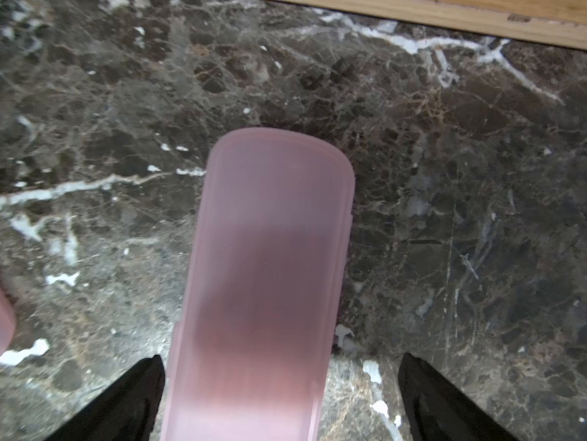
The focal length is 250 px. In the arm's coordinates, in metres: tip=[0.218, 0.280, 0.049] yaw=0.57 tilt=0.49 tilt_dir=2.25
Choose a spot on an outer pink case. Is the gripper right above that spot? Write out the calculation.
Outer pink case: at (253, 331)
Spot straight below the gripper: (283, 326)
Gap right in the image ≈ -0.017 m
Gap up in the image ≈ -0.004 m
Image right, in the arm's axes = (cos(yaw), sin(yaw)) = (cos(0.57), sin(0.57)) = (0.842, 0.540)
Image up, in the arm's axes = (-sin(yaw), cos(yaw)) = (-0.540, 0.842)
Move = gap right × image right + gap up × image up = -0.017 × (0.842, 0.540) + (-0.004) × (-0.540, 0.842) = (-0.012, -0.013) m
Goal = tip + move = (0.218, 0.280) + (-0.012, -0.013) = (0.206, 0.267) m
Distance to move = √((-0.012)² + (-0.013)²) = 0.018 m
Lined up (within 0.02 m)? 0.018 < 0.02, so yes
